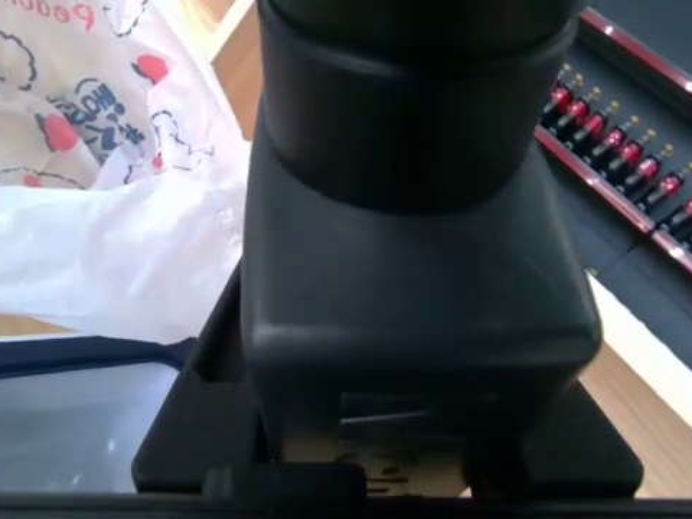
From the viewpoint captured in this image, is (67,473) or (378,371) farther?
(67,473)

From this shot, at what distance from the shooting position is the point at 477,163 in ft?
0.200

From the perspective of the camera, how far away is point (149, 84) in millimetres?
332

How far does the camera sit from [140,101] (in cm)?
33.4

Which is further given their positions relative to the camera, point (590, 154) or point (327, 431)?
point (590, 154)

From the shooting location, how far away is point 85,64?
0.340m

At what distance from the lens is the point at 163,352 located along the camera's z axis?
15.4cm

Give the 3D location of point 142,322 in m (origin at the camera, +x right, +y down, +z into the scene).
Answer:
(-0.060, 0.019, 0.137)

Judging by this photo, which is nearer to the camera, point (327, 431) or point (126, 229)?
point (327, 431)

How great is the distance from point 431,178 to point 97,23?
360mm

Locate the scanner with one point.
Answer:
(38, 411)

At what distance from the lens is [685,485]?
0.917 ft

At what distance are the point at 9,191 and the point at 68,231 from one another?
0.108 meters

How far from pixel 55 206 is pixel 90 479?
72mm

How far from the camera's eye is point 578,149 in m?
1.770

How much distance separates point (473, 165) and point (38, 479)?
0.395ft

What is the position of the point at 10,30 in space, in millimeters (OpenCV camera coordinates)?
(-236, -161, 321)

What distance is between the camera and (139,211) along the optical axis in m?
0.137
